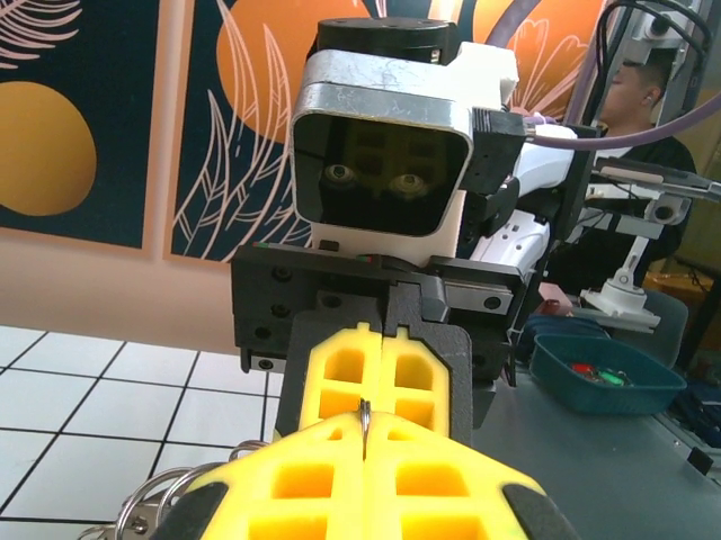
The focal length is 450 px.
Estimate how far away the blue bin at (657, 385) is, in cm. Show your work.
Real size ≈ 24.7 cm
Edge pixels: (531, 371), (684, 381)
Apparent size = √((684 − 531)² + (381 − 371)²) = 153 px
Depth = focal length × real size ÷ apparent size = 450 × 24.7 ÷ 153 = 72.6 cm
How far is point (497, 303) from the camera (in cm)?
16.3
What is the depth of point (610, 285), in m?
1.264
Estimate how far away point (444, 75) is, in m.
0.105
